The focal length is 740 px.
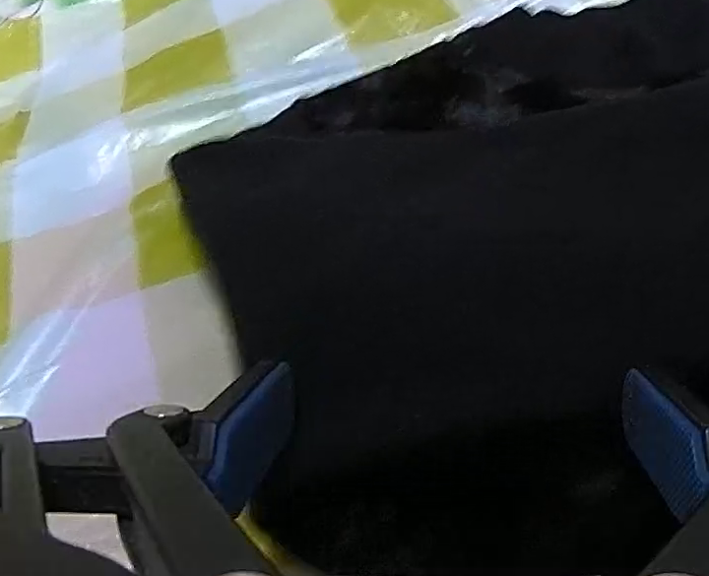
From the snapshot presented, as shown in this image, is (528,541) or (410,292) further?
(410,292)

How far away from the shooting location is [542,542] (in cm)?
14.4

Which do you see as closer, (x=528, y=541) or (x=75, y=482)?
(x=75, y=482)

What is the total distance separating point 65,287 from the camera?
25.1 cm

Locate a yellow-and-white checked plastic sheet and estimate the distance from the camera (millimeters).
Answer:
(57, 210), 284 millimeters

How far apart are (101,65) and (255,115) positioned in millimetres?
121

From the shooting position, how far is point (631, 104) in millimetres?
215

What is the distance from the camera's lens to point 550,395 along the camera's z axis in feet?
0.500

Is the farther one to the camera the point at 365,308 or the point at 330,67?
the point at 330,67

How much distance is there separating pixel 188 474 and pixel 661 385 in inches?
3.18

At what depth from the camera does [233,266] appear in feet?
0.702

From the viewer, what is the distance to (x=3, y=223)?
0.287 m

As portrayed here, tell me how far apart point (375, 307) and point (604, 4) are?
0.211m

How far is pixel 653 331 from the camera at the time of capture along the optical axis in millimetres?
157

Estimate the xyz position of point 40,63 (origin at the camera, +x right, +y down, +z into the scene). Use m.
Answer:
(-0.187, -0.124, 0.387)

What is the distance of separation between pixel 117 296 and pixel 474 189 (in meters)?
0.125

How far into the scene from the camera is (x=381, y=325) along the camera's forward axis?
6.95 inches

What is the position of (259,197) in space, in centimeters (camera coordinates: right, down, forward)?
(-3.1, -2.8, 23.3)
